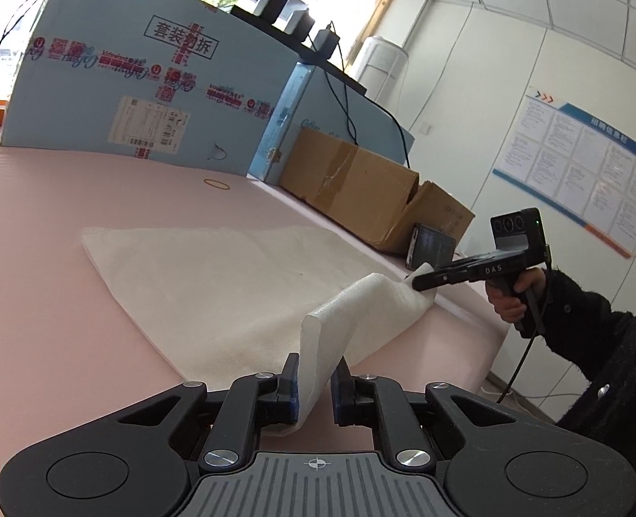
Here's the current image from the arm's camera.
How far back from the lens is the brown cardboard box at (371, 195)?
Answer: 54.3 cm
is the large blue foam board at (142, 94) behind the white fabric shopping bag at (230, 283) depth-wise
Answer: yep
Could you work out the distance between the brown cardboard box at (371, 195) and the white fabric shopping bag at (230, 283)?
Answer: 36.8 cm
